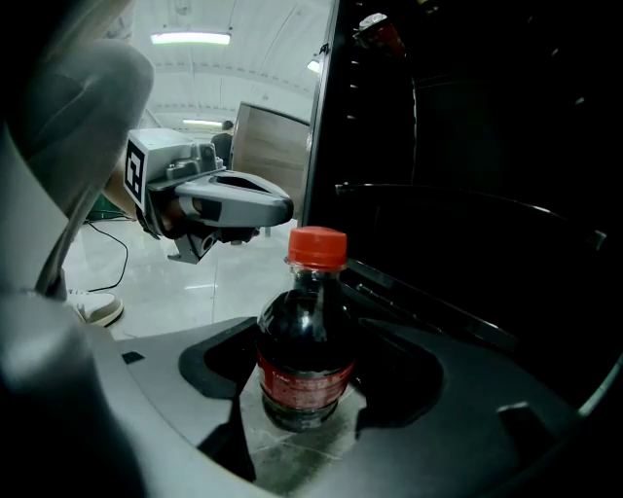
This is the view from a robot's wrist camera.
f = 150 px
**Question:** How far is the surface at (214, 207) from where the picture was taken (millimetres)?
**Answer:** 103

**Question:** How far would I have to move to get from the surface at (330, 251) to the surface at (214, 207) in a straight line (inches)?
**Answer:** 3.8

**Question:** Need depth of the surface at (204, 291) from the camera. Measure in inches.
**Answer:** 12.7

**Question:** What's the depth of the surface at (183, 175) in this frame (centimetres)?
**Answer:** 10.2

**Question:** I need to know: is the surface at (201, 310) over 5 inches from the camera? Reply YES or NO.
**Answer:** YES

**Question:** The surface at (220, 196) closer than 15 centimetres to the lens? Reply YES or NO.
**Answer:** YES

